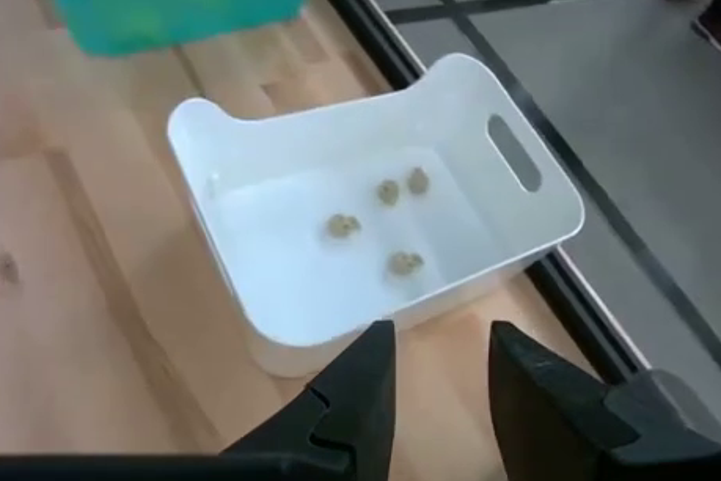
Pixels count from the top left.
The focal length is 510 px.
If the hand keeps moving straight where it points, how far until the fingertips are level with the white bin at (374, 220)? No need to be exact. About 23 cm, forward only.
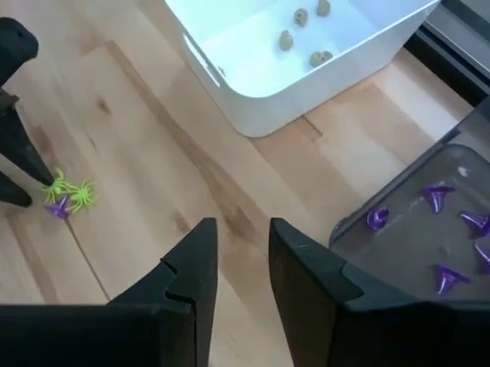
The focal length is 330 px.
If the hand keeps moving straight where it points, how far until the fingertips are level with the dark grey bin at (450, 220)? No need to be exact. About 14 cm, forward only.
